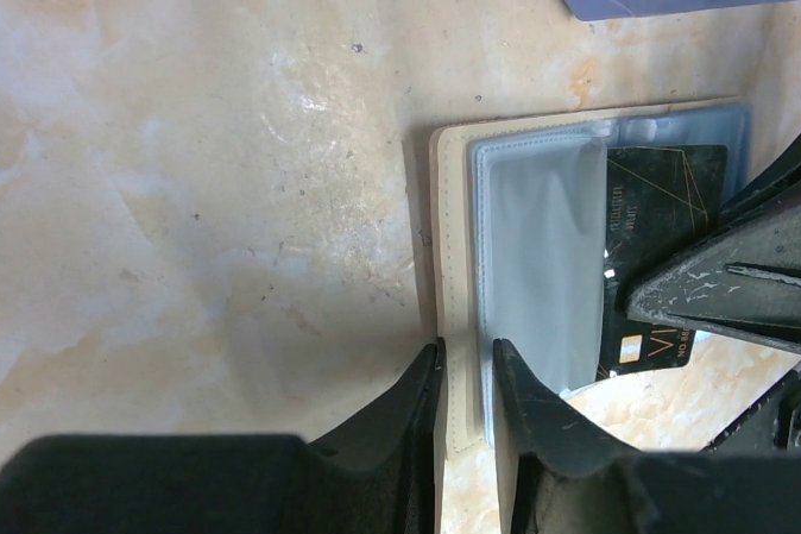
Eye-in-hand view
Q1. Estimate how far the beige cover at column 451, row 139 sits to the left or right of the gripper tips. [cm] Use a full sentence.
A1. Compared with the fingertips, the beige cover sits off to the side by 0.5cm to the left.

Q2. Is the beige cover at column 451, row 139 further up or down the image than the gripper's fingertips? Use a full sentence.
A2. In the image, the beige cover at column 451, row 139 appears further up.

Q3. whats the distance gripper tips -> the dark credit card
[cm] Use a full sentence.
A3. The Euclidean distance from the gripper fingertips to the dark credit card is 8.9cm.

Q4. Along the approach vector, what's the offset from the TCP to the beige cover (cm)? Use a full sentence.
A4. The approach depth from the fingertips to the beige cover is about 3.3cm.

